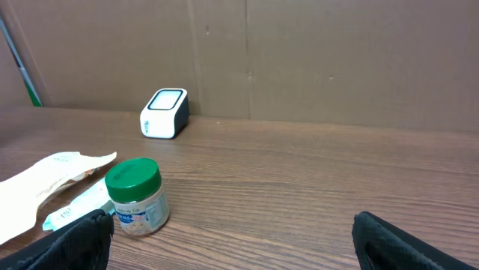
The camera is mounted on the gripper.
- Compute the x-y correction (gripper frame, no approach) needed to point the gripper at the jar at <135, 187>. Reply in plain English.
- Aligning the claw with the jar at <135, 187> in the gripper frame takes 12.2 cm to the left and 10.6 cm down.
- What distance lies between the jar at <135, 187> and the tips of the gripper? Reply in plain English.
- 22.9 cm in a straight line.
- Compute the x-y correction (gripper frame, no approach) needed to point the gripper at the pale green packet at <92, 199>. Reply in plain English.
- Move 21.6 cm to the left and 16.5 cm down.
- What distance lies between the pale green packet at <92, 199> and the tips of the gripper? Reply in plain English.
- 34.3 cm in a straight line.
